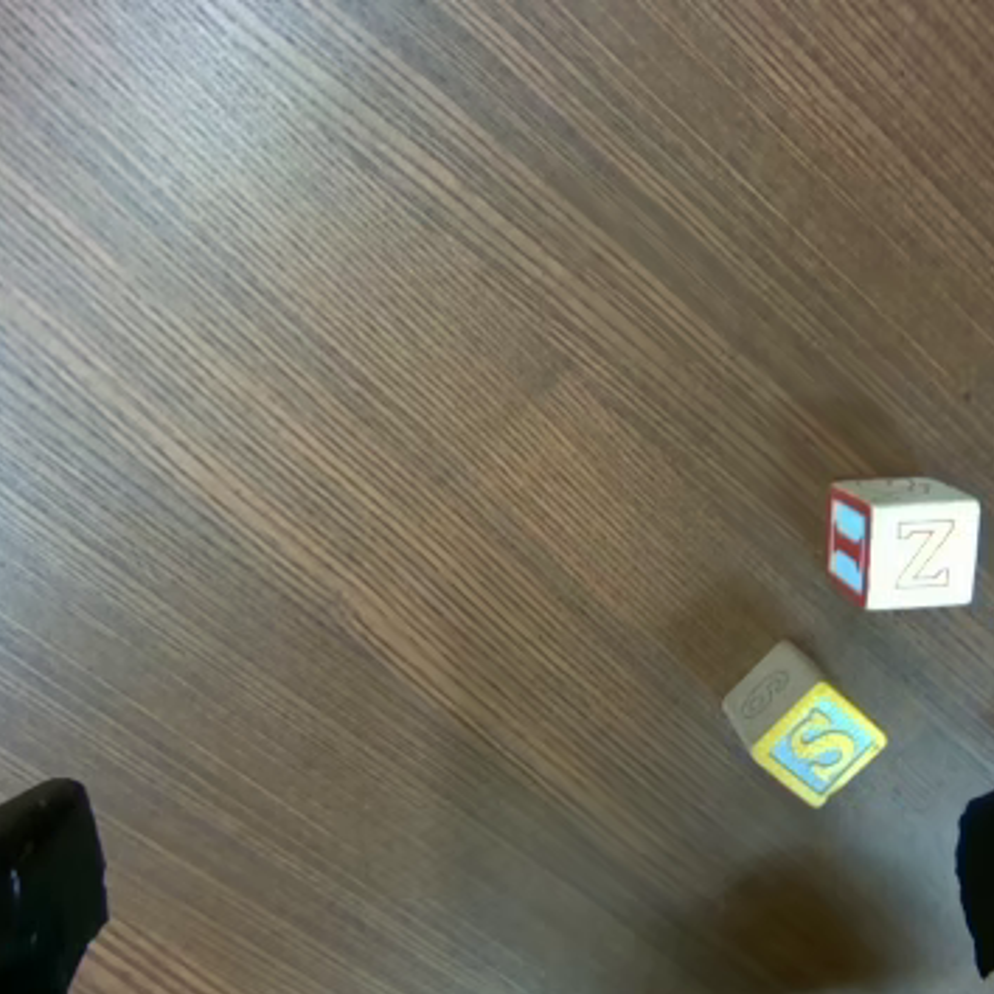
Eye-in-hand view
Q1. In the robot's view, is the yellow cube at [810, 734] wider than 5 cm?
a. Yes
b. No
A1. b.

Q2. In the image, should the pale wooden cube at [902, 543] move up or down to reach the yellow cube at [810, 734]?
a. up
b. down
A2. b.

